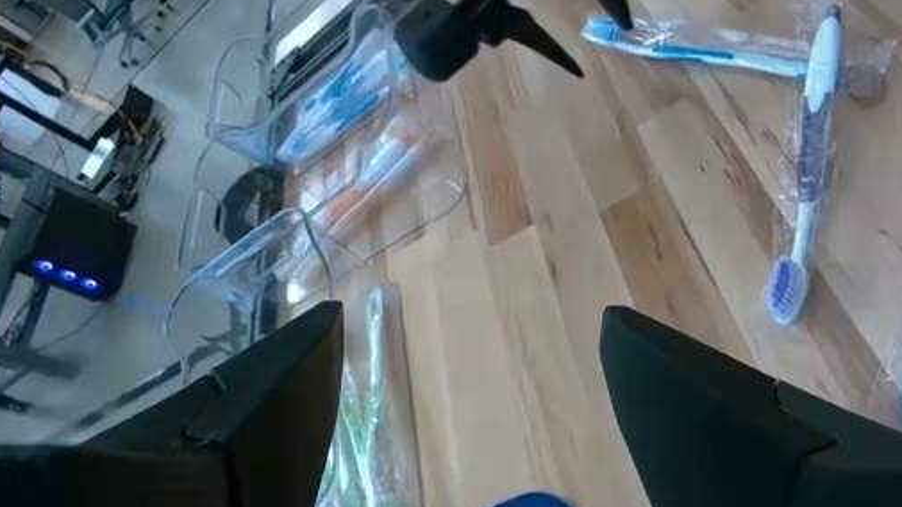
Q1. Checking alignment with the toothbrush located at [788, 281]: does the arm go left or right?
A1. right

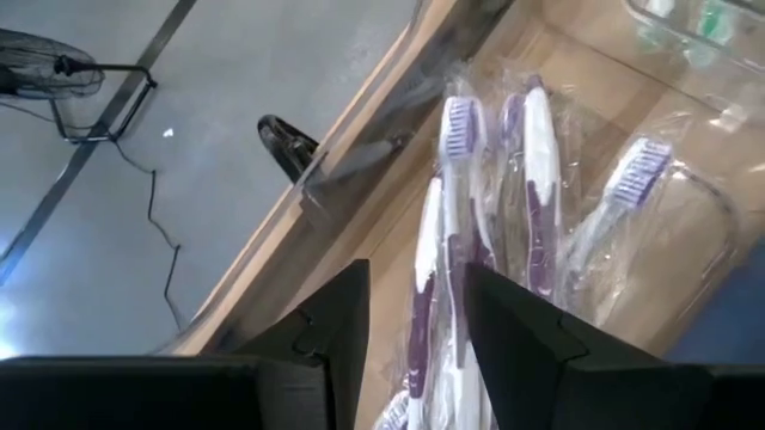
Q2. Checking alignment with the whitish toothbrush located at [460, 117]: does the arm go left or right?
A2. right

